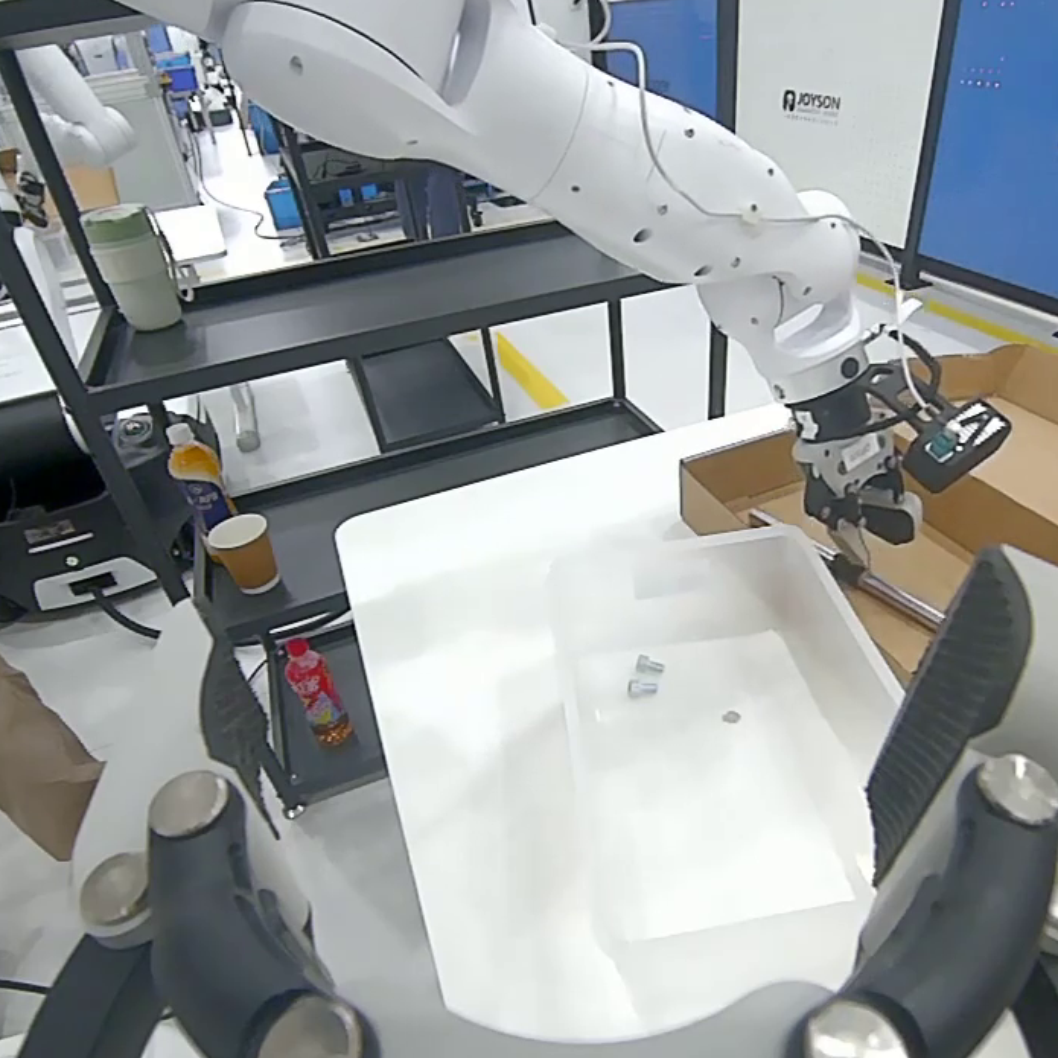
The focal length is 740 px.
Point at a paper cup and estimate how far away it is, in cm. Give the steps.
Pixel: (248, 551)
Edge pixels: (230, 518), (252, 594)
Size in the image = √((252 - 230)² + (594 - 518)²) = 79 px
Actual size ≈ 11.9 cm
Distance from the camera = focal length · actual size / size in the image = 740 · 11.9 / 79 = 111.5 cm
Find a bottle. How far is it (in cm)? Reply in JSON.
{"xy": [318, 691], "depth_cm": 118.2}
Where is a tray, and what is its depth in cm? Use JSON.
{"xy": [714, 787], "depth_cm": 46.6}
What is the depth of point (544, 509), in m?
0.728
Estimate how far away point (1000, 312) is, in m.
2.696
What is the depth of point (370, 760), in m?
1.222
